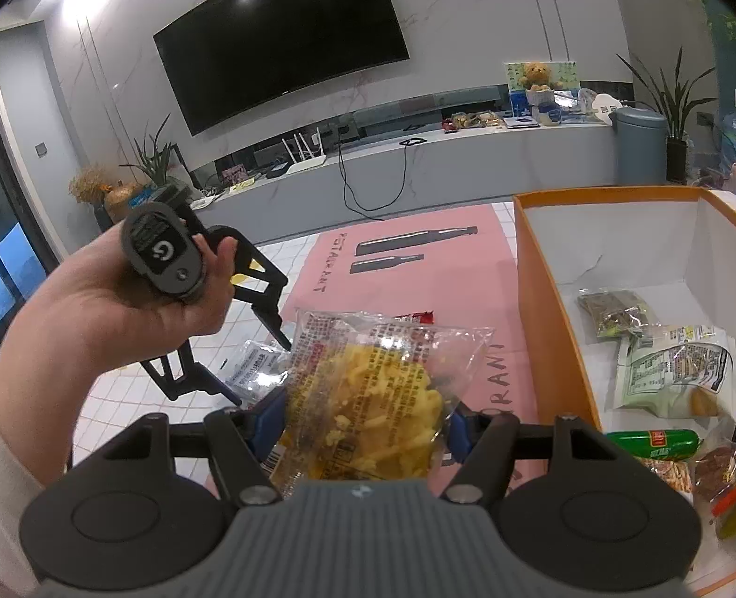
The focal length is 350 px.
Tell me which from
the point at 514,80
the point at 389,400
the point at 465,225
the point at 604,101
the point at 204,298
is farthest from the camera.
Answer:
the point at 514,80

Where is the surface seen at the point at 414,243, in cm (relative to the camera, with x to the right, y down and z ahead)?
(6.2, -7.4, 46.8)

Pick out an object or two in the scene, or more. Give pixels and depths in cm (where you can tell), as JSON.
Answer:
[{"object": "hawthorn pack", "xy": [256, 365], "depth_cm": 31.6}, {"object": "green sausage", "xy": [653, 443]}, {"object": "grey TV bench", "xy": [461, 164], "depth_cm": 137.8}, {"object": "orange box", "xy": [536, 295]}]

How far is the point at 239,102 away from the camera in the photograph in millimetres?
1444

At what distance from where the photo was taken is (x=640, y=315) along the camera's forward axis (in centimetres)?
22.6

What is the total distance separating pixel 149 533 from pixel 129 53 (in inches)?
93.34

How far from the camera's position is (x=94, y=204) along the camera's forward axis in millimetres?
1779

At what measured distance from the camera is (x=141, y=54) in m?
1.31

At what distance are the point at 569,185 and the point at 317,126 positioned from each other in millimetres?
1224

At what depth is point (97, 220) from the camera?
6.041 feet

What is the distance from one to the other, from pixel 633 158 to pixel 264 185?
64.80 inches

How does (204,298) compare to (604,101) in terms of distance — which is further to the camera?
(604,101)

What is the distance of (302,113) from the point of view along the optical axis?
1.55 meters

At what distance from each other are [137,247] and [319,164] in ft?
4.92

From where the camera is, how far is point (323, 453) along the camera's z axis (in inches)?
4.45

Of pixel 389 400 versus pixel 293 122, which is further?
pixel 293 122

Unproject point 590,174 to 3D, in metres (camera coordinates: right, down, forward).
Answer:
(0.998, -0.568, 1.281)

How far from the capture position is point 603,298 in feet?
0.85
